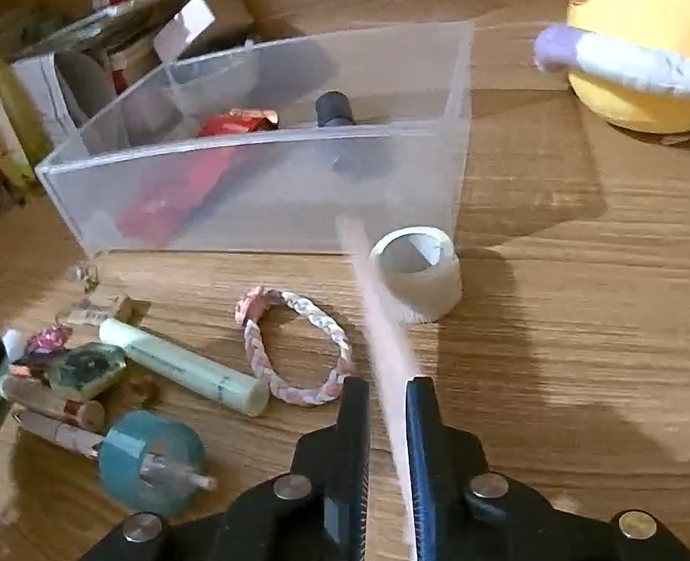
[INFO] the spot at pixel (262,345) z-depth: 21.3 cm.
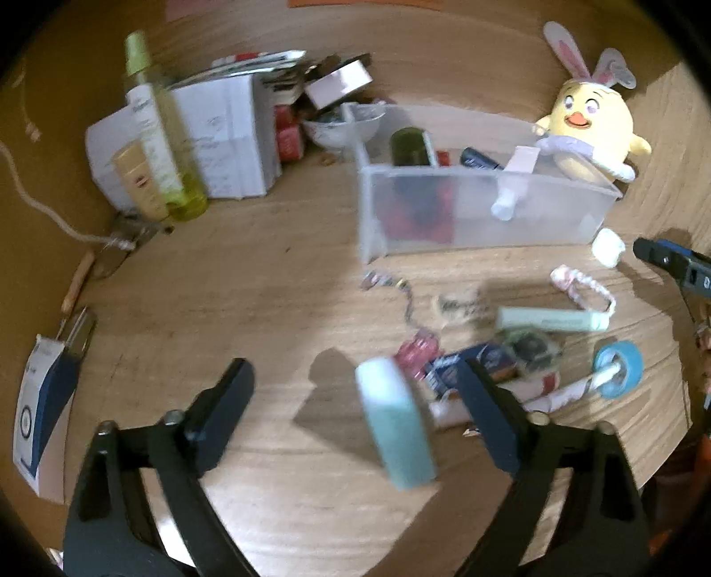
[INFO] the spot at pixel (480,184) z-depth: 15.5 cm.
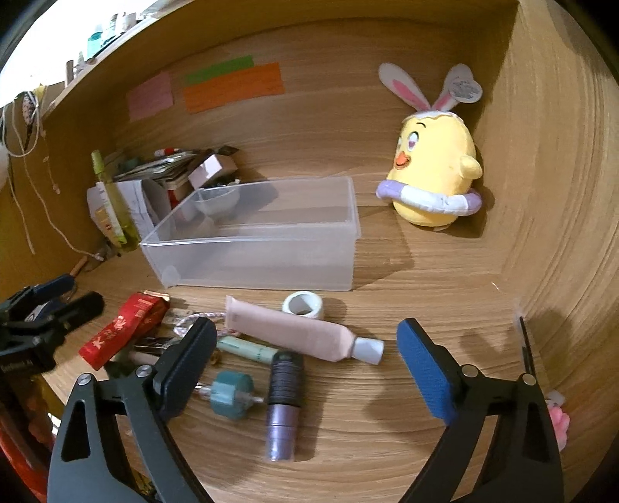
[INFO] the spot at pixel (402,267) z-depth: 27.8 cm.
